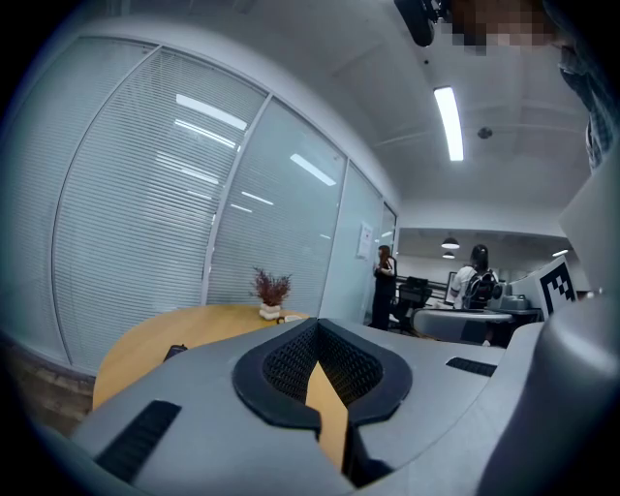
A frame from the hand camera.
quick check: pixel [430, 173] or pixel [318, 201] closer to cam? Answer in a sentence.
Pixel [318, 201] is the nearer one.

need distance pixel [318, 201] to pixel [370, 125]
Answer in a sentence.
It comes to 1.88 m.

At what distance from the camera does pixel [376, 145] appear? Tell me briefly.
Roughly 1.87 m.

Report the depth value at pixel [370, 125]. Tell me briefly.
1.87 m or so.

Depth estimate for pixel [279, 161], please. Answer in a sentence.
The camera is 0.99 m from pixel [279, 161].

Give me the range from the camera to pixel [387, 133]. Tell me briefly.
Roughly 1.99 m from the viewpoint.

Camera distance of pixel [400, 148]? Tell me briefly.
Looks like 2.23 m.

